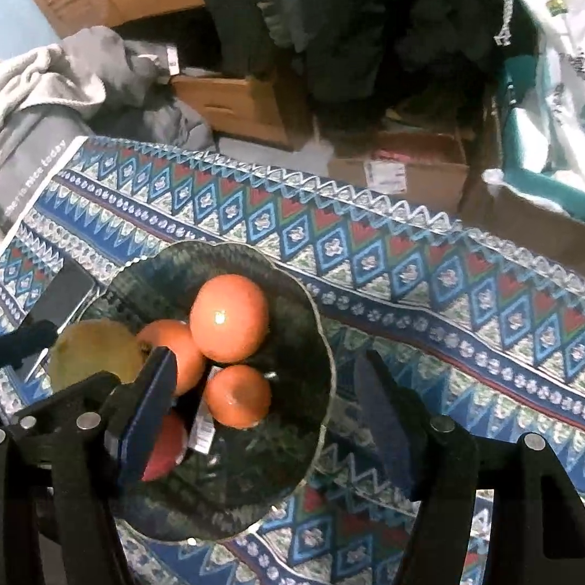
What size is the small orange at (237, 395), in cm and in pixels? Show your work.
Real size ~ 4.7 cm
Edges: (216, 372), (260, 421)
Size in the image = sqrt((260 - 216)**2 + (421 - 372)**2) = 66 px
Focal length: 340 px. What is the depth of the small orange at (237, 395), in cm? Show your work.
Distance = focal length * real size / size in the image = 340 * 4.7 / 66 = 24.2 cm
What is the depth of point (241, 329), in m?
0.24
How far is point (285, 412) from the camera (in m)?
0.24
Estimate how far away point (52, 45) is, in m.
0.45
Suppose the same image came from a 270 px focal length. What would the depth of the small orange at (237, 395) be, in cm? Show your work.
Distance = focal length * real size / size in the image = 270 * 4.7 / 66 = 19.2 cm
